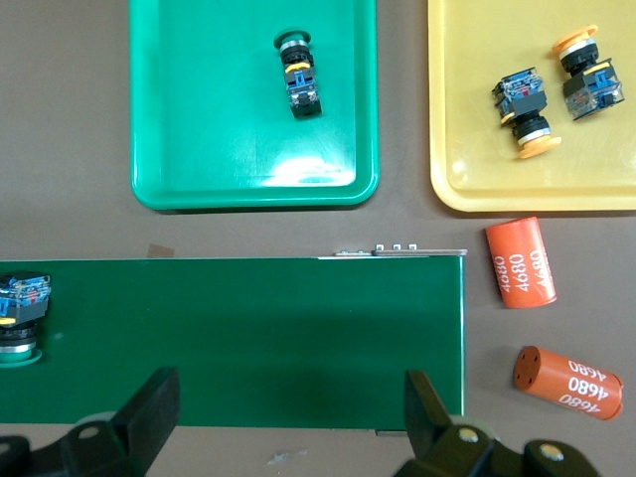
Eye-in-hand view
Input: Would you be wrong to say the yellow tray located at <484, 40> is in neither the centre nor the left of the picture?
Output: no
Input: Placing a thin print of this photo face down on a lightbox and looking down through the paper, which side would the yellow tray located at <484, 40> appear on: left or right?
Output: left
